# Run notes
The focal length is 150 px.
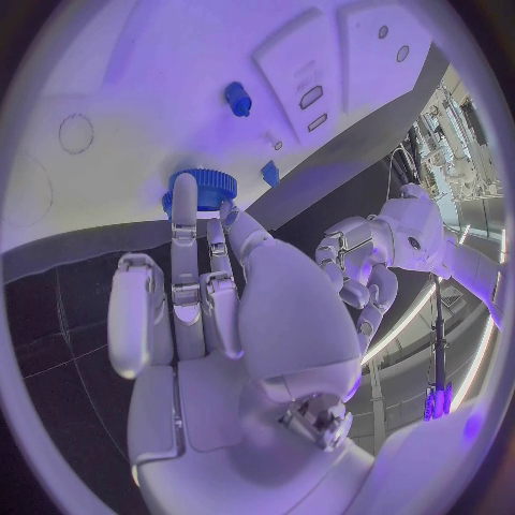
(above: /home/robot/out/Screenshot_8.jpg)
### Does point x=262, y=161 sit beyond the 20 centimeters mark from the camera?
nope

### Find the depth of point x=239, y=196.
21.2 centimeters from the camera.

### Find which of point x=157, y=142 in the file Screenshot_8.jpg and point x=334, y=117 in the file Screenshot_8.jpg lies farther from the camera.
It's point x=334, y=117 in the file Screenshot_8.jpg.

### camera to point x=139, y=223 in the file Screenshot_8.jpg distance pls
Estimated at 13.6 centimeters.

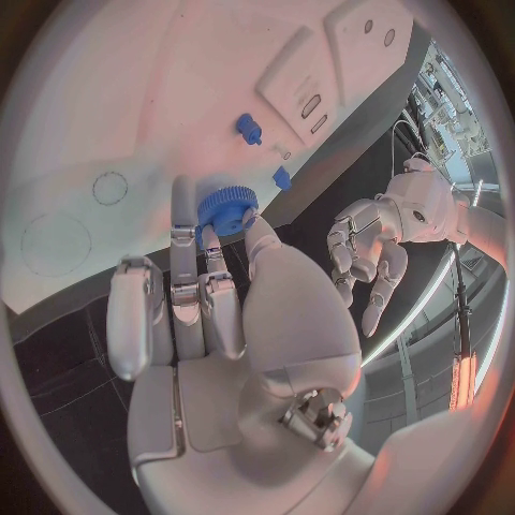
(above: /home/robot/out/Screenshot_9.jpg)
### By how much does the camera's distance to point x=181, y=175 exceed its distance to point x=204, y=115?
By about 2.5 centimeters.

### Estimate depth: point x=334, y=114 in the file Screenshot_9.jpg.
Maybe 12.5 centimeters.

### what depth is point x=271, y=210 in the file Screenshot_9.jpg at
32.0 centimeters, roughly.

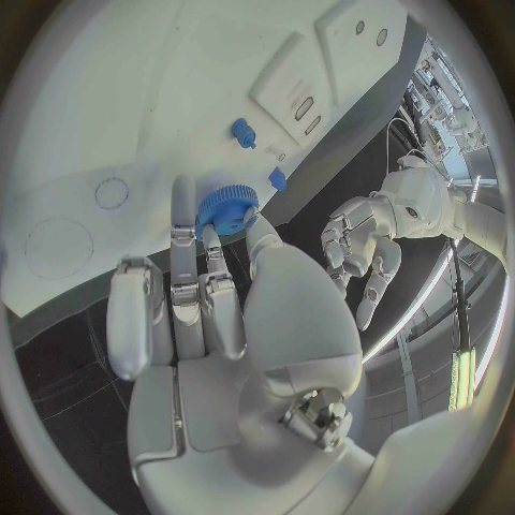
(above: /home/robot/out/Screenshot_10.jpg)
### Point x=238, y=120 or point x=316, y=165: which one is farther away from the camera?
It would be point x=316, y=165.

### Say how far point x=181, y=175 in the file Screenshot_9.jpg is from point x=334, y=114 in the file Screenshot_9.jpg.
17.8 centimeters

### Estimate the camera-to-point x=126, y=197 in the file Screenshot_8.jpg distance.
I'd say 9.4 centimeters.

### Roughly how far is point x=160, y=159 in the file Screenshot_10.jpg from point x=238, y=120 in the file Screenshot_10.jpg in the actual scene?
They're about 6.1 centimeters apart.

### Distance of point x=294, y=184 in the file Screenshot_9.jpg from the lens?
Looks like 27.5 centimeters.

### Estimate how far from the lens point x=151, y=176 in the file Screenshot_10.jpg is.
The camera is 8.1 centimeters from point x=151, y=176 in the file Screenshot_10.jpg.

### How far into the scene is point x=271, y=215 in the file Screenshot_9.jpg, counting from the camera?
Roughly 36.9 centimeters.

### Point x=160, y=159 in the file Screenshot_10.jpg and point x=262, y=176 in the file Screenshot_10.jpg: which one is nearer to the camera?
Point x=160, y=159 in the file Screenshot_10.jpg is closer.

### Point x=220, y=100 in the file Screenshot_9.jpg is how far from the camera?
The camera is 6.7 centimeters from point x=220, y=100 in the file Screenshot_9.jpg.

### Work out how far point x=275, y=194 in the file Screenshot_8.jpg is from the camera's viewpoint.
About 28.2 centimeters.

